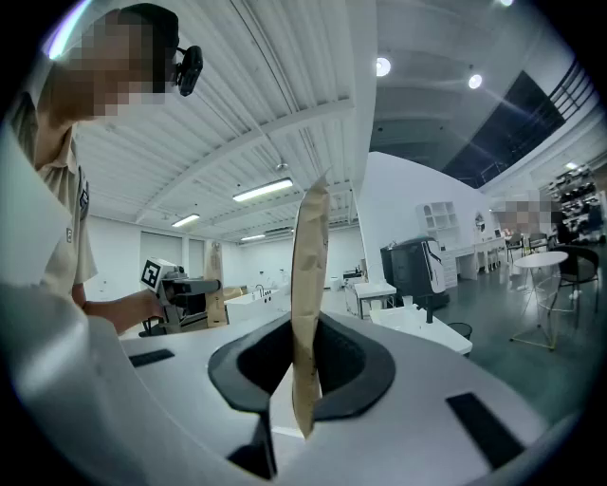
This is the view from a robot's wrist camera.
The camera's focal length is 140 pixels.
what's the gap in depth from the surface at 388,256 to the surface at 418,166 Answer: approx. 0.65 m
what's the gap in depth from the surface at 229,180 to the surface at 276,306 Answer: approx. 1.28 m
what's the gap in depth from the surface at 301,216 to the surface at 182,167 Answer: approx. 1.65 m
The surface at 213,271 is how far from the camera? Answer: approx. 0.29 m
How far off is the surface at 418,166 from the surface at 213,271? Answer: approx. 4.77 m
